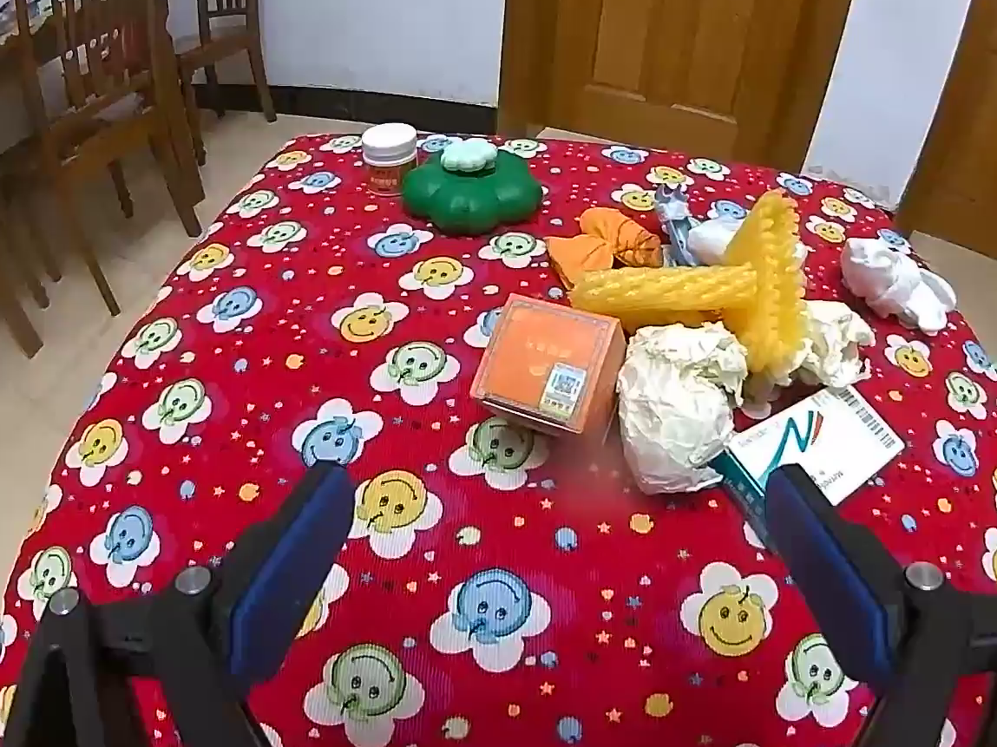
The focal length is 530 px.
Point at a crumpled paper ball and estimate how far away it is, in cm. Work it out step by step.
Position in the image: (678, 409)
Edges: (680, 324), (683, 492)
Apparent size = sqrt((683 - 680)**2 + (492 - 324)**2) = 168 px
True size ~ 6.4 cm
Distance from the camera = focal length * true size / apparent size = 530 * 6.4 / 168 = 20.2 cm
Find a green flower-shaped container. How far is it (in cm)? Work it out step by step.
Position in the image: (472, 192)
Edges: (406, 208), (528, 168)
Apparent size = sqrt((528 - 406)**2 + (208 - 168)**2) = 128 px
True size ~ 8.8 cm
Distance from the camera = focal length * true size / apparent size = 530 * 8.8 / 128 = 36.4 cm
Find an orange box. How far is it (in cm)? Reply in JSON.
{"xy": [550, 376], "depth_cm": 18.6}
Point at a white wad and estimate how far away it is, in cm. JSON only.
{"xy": [895, 276], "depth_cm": 29.0}
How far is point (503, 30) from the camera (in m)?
1.459
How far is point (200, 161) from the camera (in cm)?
150.1
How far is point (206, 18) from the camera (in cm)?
152.2
